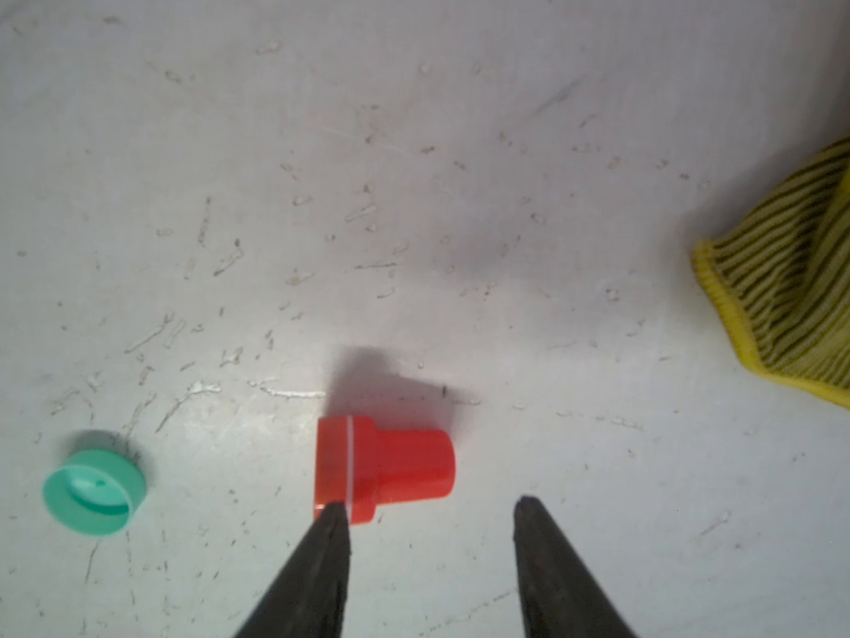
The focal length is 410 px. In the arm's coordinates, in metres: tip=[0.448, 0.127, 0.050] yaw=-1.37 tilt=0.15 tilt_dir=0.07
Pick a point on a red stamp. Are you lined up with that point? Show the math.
Red stamp: pixel (383, 470)
Spot straight below the gripper: (430, 447)
Gap right in the picture: about -0.014 m
Gap up in the picture: about -0.001 m
Picture right, in the arm's axes = (cos(yaw), sin(yaw)) = (cos(-1.37), sin(-1.37)) = (0.199, -0.980)
Picture up, in the arm's axes = (-sin(yaw), cos(yaw)) = (0.980, 0.199)
Move = gap right * picture right + gap up * picture up = -0.014 * (0.199, -0.980) + (-0.001) * (0.980, 0.199) = (-0.004, 0.014) m
Goal = tip + move = (0.448, 0.127) + (-0.004, 0.014) = (0.444, 0.141) m
Length of the move = sqrt((-0.004)^2 + 0.014^2) = 0.015 m
Lined up (within 0.02 m)? 0.015 < 0.02, so yes
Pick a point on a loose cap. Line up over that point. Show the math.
Loose cap: pixel (96, 492)
Spot straight below the gripper: (430, 447)
Gap right in the picture: about -0.109 m
Gap up in the picture: about -0.022 m
Picture right, in the arm's axes = (cos(yaw), sin(yaw)) = (cos(-1.37), sin(-1.37)) = (0.199, -0.980)
Picture up, in the arm's axes = (-sin(yaw), cos(yaw)) = (0.980, 0.199)
Move = gap right * picture right + gap up * picture up = -0.109 * (0.199, -0.980) + (-0.022) * (0.980, 0.199) = (-0.043, 0.102) m
Goal = tip + move = (0.448, 0.127) + (-0.043, 0.102) = (0.405, 0.229) m
Length of the move = sqrt((-0.043)^2 + 0.102^2) = 0.111 m
Lined up before moving (within 0.02 m)? 0.111 >= 0.02, so no
